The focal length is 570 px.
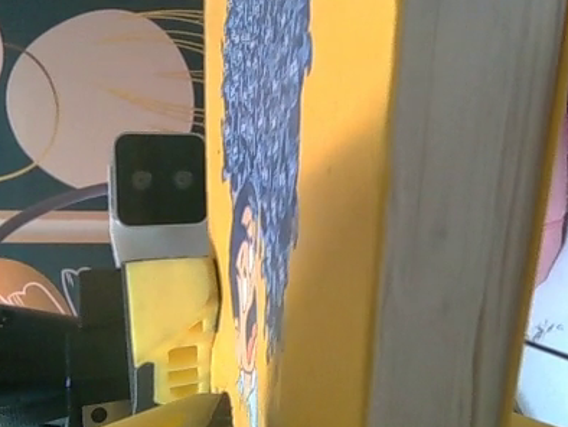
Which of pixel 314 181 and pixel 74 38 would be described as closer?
pixel 314 181

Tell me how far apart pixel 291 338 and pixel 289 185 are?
0.019 meters

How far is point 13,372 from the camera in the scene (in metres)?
0.274

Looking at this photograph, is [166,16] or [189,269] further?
[166,16]

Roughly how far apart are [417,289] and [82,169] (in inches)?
31.29

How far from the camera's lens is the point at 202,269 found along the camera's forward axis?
174 millimetres

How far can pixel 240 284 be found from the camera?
0.118m

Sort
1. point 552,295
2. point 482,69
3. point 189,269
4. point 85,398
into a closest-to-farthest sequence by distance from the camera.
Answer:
point 482,69
point 189,269
point 85,398
point 552,295

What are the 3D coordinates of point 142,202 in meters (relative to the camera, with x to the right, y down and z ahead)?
(-0.062, -0.005, 0.251)

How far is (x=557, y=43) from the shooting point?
0.043m

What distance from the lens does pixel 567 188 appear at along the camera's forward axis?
1.179ft

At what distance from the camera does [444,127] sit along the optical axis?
43 millimetres

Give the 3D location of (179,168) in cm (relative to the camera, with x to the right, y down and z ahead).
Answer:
(-4.7, -2.0, 25.8)

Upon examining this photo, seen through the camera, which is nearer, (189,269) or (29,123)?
(189,269)

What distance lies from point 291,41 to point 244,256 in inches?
1.96

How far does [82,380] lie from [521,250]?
0.692 feet

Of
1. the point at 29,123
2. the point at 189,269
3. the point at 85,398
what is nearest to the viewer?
the point at 189,269

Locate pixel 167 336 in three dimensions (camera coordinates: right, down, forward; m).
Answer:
(-0.035, 0.037, 0.172)

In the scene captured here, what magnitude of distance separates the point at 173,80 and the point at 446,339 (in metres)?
0.801

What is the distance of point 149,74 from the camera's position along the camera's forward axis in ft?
2.628

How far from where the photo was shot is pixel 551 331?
391 mm

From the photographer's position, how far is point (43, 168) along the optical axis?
77.2 cm

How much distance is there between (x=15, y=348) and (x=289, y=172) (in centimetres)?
25.4
